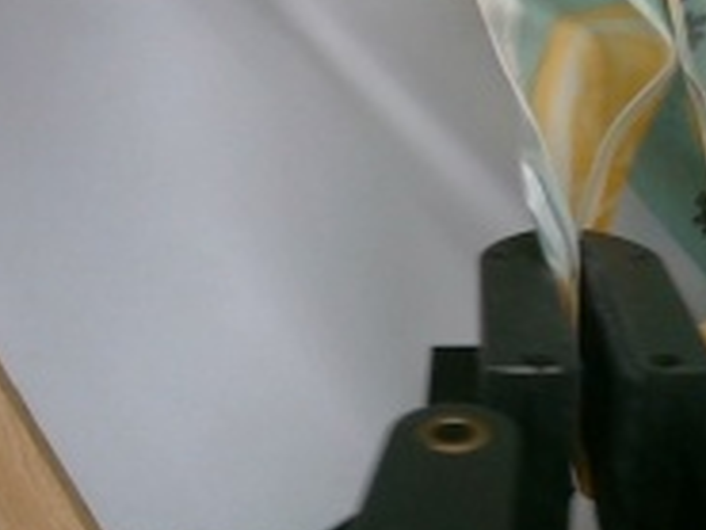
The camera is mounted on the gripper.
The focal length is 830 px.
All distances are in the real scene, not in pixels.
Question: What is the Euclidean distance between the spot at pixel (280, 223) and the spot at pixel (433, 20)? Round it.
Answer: 0.07 metres

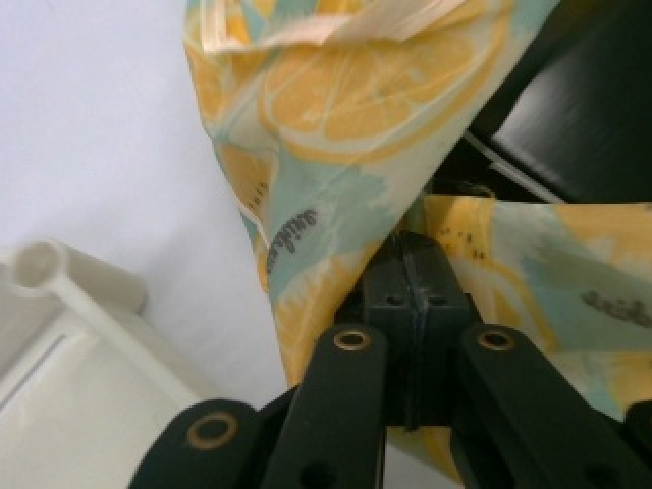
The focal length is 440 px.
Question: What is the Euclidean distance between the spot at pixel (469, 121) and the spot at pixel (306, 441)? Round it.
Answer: 0.07 metres

